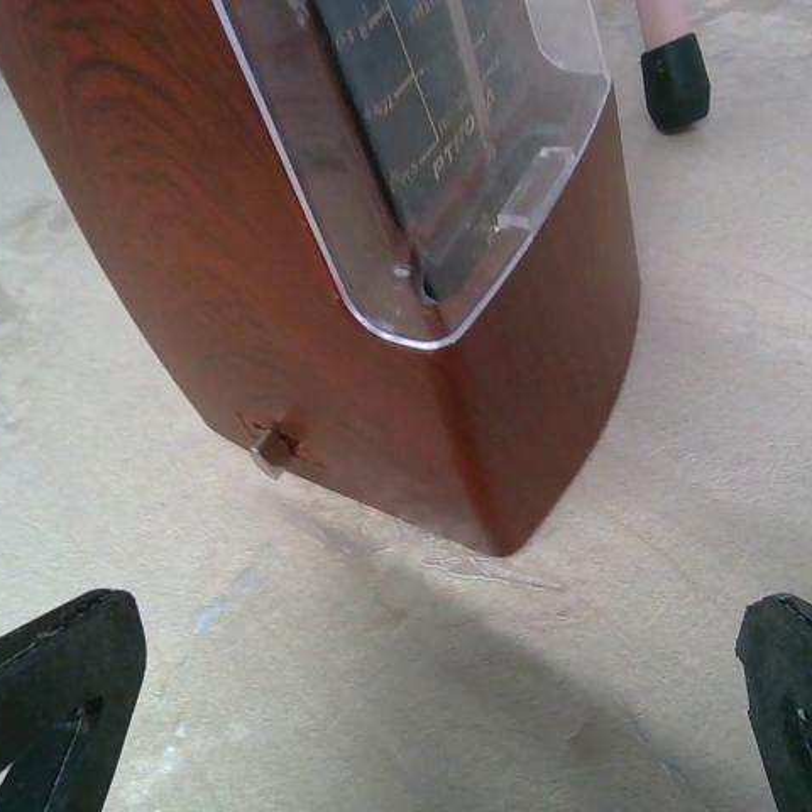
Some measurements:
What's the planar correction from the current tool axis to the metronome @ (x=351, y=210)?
Left by 1.3 cm, up by 5.5 cm.
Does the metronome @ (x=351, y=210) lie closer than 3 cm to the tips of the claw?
No.
